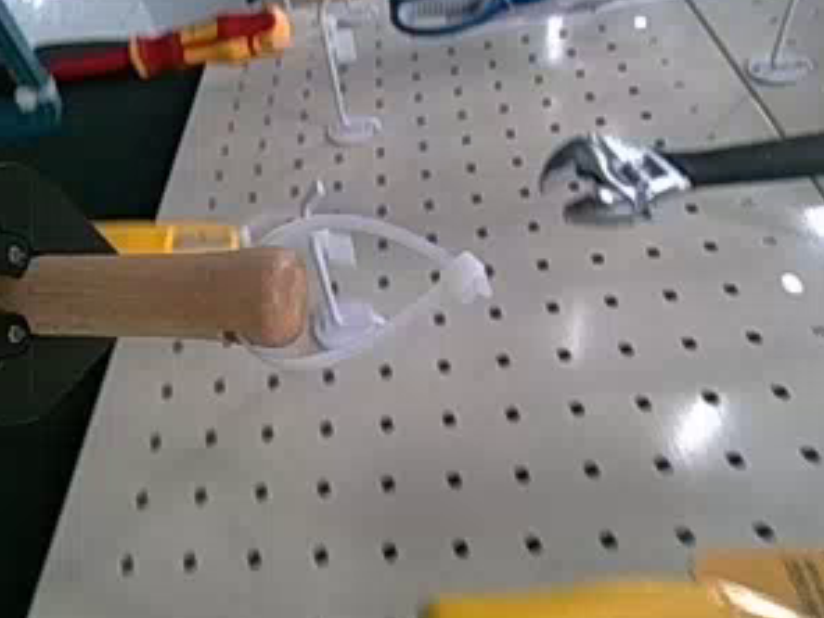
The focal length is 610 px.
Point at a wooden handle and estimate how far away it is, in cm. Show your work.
Location: (212, 296)
Endpoints: (93, 257), (93, 335)
Size in the image = 335 - 257 = 78 px
Real size ≈ 1.5 cm
Depth = focal length · real size / size in the image = 610 · 1.5 / 78 = 11.7 cm
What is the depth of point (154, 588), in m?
0.254
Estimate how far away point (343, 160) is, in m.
0.414
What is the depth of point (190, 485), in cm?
28.1
